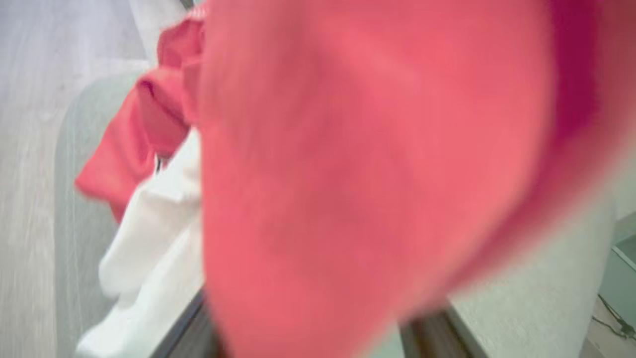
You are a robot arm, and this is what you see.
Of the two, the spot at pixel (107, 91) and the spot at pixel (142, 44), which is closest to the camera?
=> The spot at pixel (107, 91)
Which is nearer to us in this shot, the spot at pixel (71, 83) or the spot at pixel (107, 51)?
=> The spot at pixel (71, 83)
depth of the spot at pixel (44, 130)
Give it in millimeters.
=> 643 mm
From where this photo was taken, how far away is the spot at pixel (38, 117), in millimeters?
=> 666 mm
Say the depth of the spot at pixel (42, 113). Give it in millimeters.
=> 679 mm
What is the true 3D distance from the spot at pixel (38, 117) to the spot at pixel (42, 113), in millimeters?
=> 21 mm
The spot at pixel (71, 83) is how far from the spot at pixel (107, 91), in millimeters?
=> 818 mm
